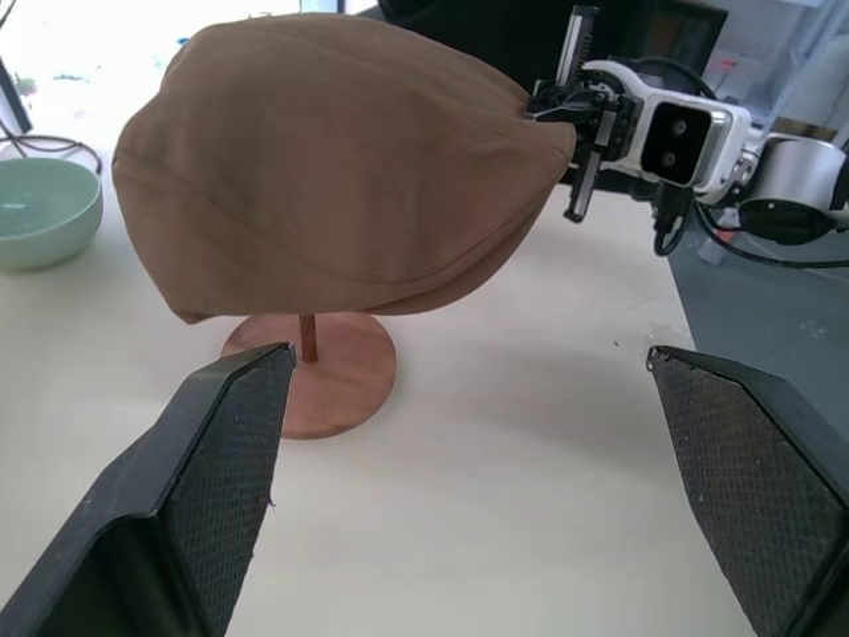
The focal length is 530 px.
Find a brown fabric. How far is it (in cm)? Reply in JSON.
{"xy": [316, 165], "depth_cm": 22.1}
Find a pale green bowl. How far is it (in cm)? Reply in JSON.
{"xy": [51, 198], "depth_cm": 48.5}
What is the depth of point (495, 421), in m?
0.40
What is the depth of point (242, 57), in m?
0.22
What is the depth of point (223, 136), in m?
0.22
